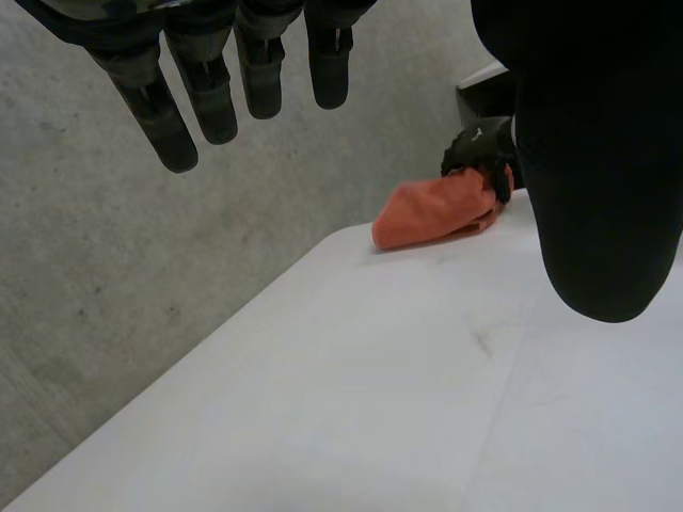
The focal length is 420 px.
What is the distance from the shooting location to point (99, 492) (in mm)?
449

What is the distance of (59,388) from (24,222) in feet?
0.759

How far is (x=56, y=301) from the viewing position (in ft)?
1.893

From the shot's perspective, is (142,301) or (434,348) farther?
(142,301)

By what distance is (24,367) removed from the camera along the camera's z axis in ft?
1.783

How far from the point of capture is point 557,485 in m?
0.252

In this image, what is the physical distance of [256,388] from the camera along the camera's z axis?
500mm

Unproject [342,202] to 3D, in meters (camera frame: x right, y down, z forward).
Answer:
(-0.001, -0.145, 1.057)

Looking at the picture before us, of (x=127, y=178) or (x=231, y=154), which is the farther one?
(x=231, y=154)

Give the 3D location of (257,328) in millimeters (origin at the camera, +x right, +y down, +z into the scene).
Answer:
(-136, 110, 673)

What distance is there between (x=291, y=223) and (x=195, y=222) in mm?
230

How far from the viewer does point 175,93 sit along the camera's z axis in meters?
0.742

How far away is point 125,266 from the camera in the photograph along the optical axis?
0.650m

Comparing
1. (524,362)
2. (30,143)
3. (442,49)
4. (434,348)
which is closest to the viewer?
(524,362)

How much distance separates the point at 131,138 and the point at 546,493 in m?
0.718

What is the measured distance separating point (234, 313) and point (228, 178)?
259 mm

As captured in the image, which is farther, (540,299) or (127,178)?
(127,178)

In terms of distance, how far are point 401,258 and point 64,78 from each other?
57.5 cm

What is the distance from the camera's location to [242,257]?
2.683 feet

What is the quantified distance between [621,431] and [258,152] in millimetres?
777

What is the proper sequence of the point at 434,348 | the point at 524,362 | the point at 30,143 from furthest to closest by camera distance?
the point at 30,143 > the point at 434,348 > the point at 524,362

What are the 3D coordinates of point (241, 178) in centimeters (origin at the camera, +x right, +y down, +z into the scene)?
(-20.1, -16.2, 83.5)

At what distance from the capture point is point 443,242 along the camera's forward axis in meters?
0.655
